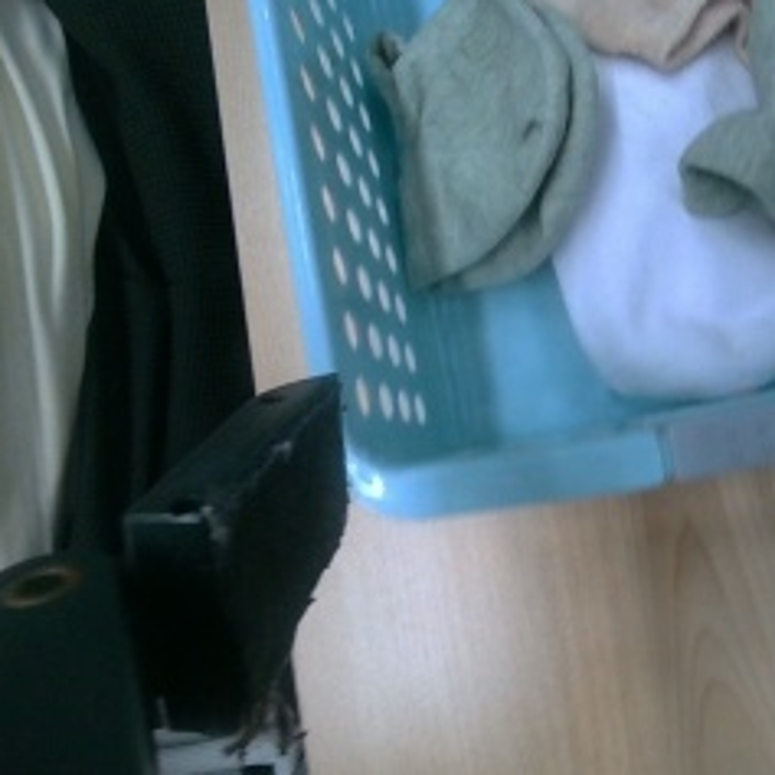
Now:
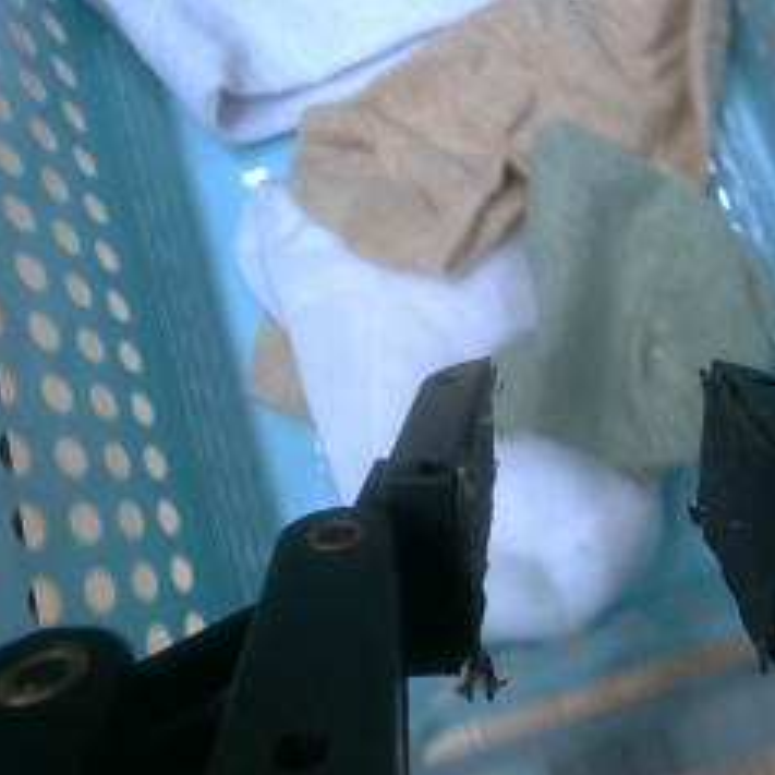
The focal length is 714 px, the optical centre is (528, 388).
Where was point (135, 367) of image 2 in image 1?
[369, 127]
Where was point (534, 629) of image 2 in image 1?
[713, 384]
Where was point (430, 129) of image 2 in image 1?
out of view
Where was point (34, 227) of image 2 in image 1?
out of view
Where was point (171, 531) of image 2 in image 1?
[393, 271]
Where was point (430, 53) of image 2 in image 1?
out of view
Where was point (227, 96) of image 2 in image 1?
out of view
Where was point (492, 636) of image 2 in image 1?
[674, 386]
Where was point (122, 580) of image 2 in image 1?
[376, 285]
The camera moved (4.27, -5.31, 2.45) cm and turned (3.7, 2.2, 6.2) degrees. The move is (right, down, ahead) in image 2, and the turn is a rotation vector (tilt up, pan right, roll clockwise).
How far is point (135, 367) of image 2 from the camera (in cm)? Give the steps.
Same point in image 1: (369, 127)
Lens distortion: small
With the camera's turn undone = (369, 127) rotated by (-3.7, -2.2, -6.2) degrees = (319, 196)
Shift in x = 319 - 135 = 184 px
Pixels from centre = 319 - 528 = -209 px
Depth = (focal length * move right - pixels from centre * move ahead) / shift = (714 * 4.27 - (-209) * 2.45) / 184 = (3048.78 - (-512.05)) / 184 = 3560.83 / 184 = 19.4 cm
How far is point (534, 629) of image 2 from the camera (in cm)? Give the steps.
Same point in image 1: (713, 384)
Lens distortion: small
With the camera's turn undone = (713, 384) rotated by (-3.7, -2.2, -6.2) degrees = (685, 412)
Shift in y = 412 - 629 = -217 px
Pixels from centre = 412 - 388 = 24 px
Depth = (focal length * move down - pixels from centre * move ahead) / shift = (714 * (-5.31) - 24 * 2.45) / (-217) = (-3791.34 - 58.8) / (-217) = -3850.14 / (-217) = 17.7 cm
